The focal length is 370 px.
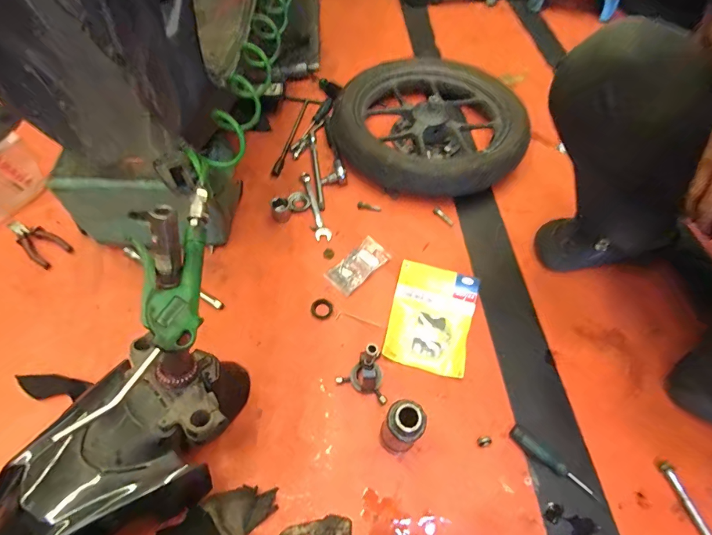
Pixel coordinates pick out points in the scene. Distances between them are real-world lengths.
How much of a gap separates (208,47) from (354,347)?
0.573 metres

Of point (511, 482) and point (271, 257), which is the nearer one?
point (511, 482)

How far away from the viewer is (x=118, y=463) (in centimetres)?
46.9

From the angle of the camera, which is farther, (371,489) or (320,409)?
(320,409)

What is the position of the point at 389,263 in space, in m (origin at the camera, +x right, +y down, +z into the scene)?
(0.069, -0.009, 0.753)

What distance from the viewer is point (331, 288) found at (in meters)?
0.725

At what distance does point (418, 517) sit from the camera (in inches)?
20.94

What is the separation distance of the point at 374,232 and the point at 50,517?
66.1 cm

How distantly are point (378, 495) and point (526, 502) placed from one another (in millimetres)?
214

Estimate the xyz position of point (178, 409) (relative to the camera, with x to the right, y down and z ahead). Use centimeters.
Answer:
(-23.1, 18.4, 47.7)

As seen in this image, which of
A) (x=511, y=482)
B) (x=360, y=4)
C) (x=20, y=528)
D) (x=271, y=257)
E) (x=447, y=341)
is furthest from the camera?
(x=360, y=4)

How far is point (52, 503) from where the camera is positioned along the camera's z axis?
440 millimetres

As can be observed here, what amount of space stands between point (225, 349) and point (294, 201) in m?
0.362

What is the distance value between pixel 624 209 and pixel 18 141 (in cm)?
126.7

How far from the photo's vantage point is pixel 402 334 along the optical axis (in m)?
0.669

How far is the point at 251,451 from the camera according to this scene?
582 mm

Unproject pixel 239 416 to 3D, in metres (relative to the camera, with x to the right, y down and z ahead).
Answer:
(-0.191, 0.244, 0.601)

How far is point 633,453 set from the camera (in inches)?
22.74

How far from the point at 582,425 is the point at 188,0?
0.844 m

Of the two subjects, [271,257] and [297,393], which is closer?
[297,393]

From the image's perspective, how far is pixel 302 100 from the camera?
104.4 centimetres

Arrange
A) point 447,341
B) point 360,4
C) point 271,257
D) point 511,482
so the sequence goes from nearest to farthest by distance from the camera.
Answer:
point 511,482
point 447,341
point 271,257
point 360,4

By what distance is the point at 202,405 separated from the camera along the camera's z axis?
0.484 m
